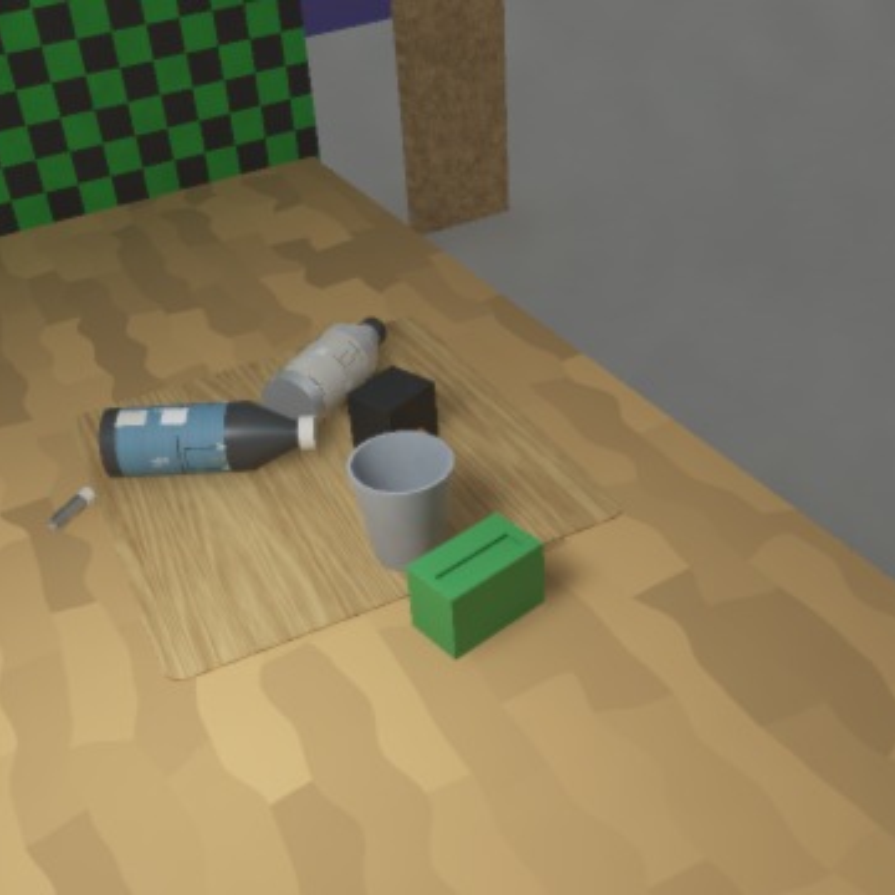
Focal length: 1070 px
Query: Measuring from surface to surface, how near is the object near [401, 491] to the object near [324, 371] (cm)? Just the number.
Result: 14
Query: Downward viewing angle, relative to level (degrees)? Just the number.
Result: 35
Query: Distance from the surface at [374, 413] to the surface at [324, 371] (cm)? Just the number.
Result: 8
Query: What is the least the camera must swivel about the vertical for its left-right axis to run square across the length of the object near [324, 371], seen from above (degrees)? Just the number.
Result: 29
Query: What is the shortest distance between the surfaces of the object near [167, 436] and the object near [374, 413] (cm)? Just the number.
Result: 3
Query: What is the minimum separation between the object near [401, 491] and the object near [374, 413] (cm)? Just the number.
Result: 7
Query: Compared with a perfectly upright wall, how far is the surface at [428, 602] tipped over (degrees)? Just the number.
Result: 1
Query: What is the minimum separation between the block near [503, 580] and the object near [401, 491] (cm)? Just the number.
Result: 3
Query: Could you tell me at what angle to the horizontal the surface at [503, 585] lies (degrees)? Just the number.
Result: 89
